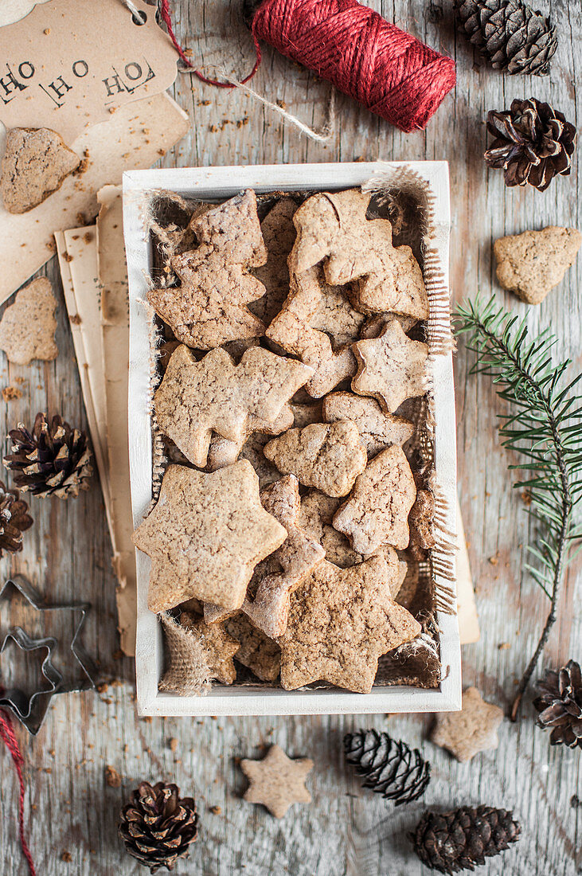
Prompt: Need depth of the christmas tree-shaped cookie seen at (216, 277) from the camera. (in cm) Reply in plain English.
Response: Somewhere near 38.5 cm.

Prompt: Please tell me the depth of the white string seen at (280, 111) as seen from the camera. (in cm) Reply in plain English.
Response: Somewhere near 42.4 cm.

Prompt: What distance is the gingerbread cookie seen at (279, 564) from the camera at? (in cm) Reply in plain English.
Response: 38.4 cm.

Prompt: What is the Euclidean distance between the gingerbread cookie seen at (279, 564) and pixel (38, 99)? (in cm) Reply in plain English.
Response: It comes to 29.7 cm.

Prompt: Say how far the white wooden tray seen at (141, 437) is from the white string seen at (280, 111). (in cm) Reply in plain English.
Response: Around 19.2 cm, point to point.

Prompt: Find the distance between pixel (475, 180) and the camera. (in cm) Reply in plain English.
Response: The camera is 46.8 cm from pixel (475, 180).

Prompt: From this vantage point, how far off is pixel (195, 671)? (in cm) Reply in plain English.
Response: It's about 39.8 cm away.

